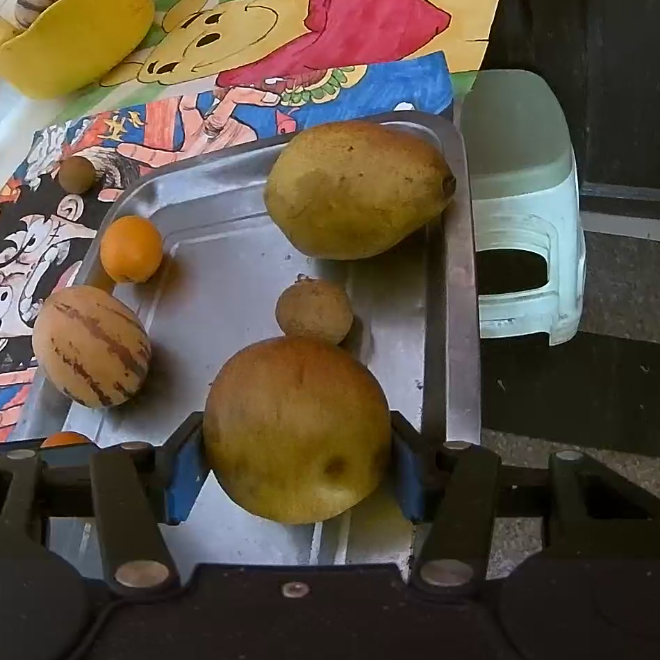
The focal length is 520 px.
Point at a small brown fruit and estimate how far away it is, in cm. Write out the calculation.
Position in the image: (310, 307)
Opposite edges: (277, 302), (352, 316)
Size in the image = √((352 - 277)² + (316 - 302)²) = 76 px
Actual size ≈ 2.8 cm
Depth = focal length × actual size / size in the image = 520 × 2.8 / 76 = 19.2 cm
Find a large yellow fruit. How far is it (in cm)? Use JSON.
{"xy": [295, 417], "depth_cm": 10.7}
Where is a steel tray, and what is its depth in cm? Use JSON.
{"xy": [226, 269], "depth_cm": 24.3}
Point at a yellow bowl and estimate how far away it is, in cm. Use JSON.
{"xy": [90, 28], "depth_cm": 38.6}
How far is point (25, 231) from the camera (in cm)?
34.3
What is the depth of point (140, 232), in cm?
24.6
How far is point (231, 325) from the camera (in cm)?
22.3
